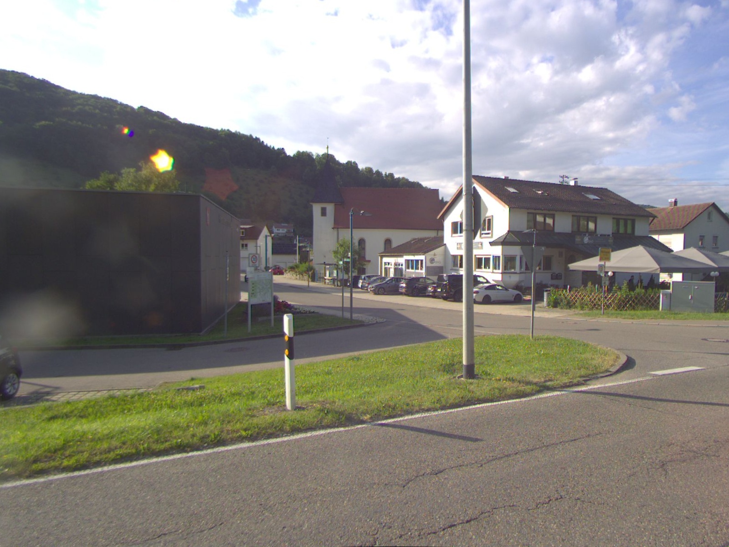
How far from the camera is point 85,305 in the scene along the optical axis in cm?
1891

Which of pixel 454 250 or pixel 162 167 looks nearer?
pixel 454 250

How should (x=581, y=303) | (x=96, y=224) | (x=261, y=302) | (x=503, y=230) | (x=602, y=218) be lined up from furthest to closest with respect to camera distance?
(x=602, y=218) → (x=503, y=230) → (x=581, y=303) → (x=261, y=302) → (x=96, y=224)

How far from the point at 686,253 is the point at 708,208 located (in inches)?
967

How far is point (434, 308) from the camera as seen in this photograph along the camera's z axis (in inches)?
1017

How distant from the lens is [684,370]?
7.13 metres

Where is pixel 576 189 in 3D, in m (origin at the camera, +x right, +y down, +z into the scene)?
(20.15, -7.69, 41.39)

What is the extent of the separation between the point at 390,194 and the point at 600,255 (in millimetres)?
50471

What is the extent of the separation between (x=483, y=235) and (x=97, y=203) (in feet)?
91.6

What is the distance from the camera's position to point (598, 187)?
4357 cm

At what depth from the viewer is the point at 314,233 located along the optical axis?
70382 mm

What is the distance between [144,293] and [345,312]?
28.5 ft

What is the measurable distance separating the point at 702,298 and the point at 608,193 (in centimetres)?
2388

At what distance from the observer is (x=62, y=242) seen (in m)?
18.7

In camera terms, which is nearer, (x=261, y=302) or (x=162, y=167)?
(x=261, y=302)

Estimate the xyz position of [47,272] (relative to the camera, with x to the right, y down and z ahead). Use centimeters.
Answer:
(-1243, -2, 1862)

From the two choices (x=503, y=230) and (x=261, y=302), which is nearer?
(x=261, y=302)

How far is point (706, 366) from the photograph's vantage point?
24.7ft

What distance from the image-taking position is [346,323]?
18861mm

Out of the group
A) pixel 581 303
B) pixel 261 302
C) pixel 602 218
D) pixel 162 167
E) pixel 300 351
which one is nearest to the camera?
pixel 300 351

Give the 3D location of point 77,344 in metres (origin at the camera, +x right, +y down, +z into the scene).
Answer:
(-9.78, 2.35, 16.10)

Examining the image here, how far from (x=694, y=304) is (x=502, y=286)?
40.4ft

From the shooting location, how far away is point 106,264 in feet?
62.1
